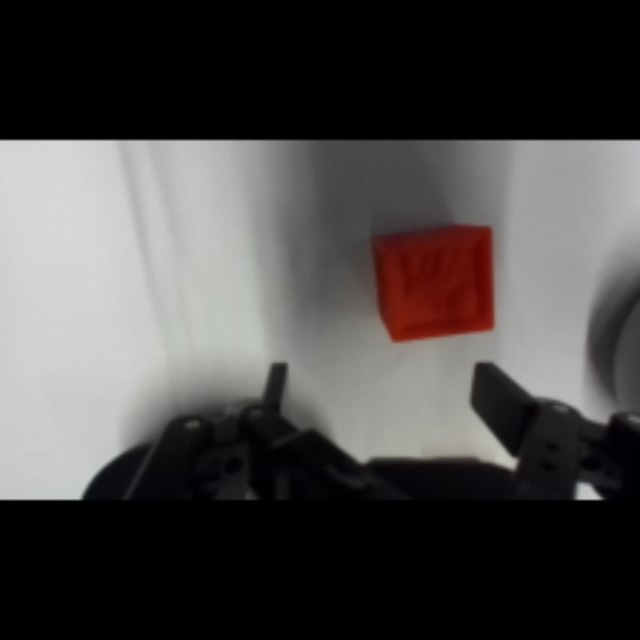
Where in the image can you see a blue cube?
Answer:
No blue cube in this image.
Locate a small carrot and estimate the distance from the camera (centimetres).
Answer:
Small carrot not found.
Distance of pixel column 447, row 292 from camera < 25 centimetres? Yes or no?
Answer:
Yes.
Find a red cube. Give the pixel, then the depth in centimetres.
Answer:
column 435, row 281, 17.9 centimetres
